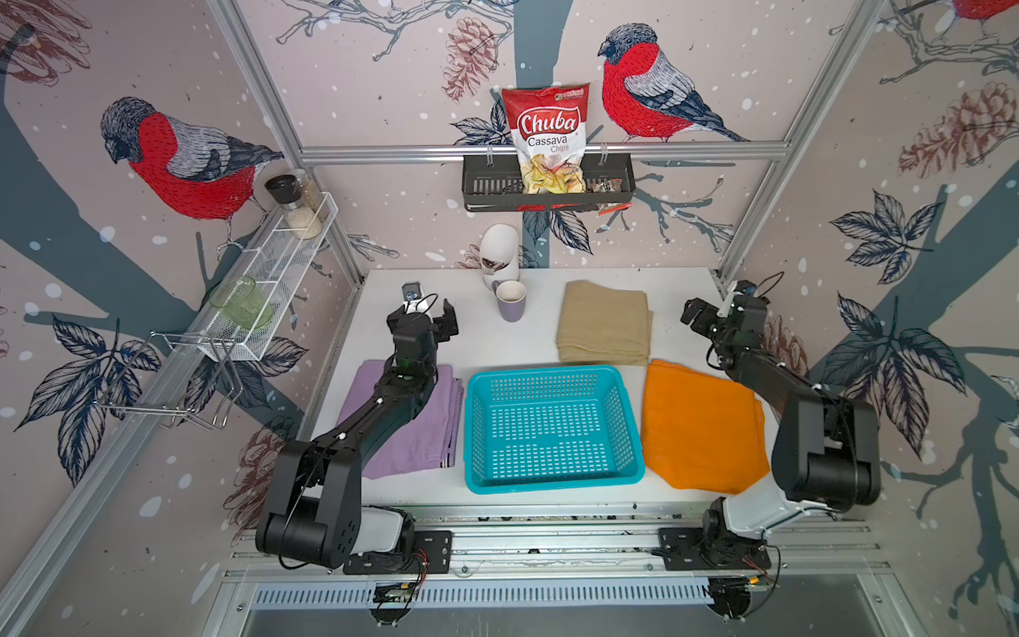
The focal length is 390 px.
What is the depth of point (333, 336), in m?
1.156
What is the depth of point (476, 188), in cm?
95.1
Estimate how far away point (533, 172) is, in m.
0.895
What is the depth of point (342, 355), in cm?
105.5
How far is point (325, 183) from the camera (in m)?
1.026
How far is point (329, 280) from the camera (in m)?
1.141
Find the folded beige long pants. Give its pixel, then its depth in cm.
(598, 325), 108.2 cm
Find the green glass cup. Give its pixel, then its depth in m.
(245, 304), 0.677 m
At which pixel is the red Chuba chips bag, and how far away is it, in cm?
(547, 125), 81.5 cm
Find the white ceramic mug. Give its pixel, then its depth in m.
(499, 248), 1.154 m
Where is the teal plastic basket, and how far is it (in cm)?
(546, 428), 91.2 cm
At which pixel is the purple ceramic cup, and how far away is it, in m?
(511, 294), 1.092 m
